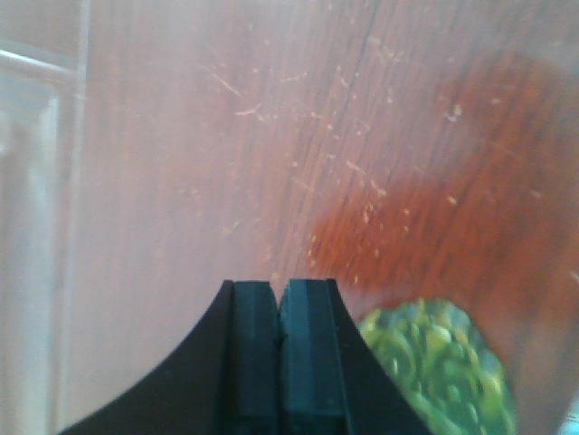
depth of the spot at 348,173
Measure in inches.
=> 6.1 inches.
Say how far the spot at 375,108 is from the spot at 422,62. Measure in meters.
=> 0.019 meters.
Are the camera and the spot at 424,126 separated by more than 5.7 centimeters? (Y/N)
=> Y.
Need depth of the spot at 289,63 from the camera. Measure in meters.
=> 0.156 meters.
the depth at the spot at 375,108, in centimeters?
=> 14.6 centimeters.
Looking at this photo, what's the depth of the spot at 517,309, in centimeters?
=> 13.7 centimeters.
